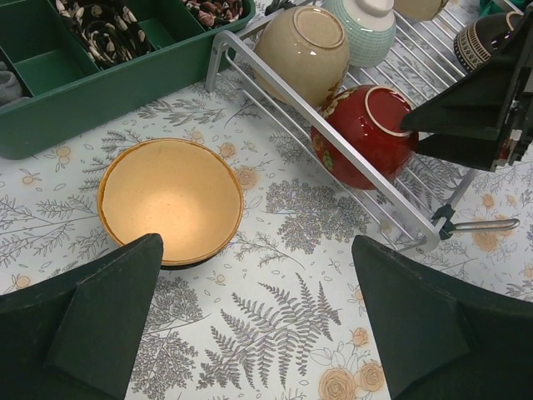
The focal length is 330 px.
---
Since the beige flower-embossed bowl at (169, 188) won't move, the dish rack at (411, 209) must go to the left in the image to meet it.
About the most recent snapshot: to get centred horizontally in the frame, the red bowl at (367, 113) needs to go left.
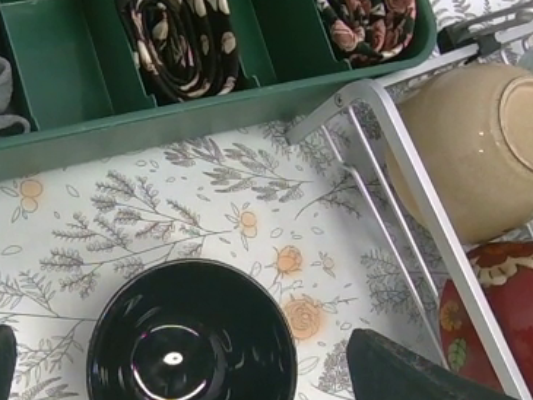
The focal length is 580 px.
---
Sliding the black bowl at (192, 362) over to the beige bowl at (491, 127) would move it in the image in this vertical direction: up.
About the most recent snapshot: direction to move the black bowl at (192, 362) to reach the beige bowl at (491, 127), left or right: right
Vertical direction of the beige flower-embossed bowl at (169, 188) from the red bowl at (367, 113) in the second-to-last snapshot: down
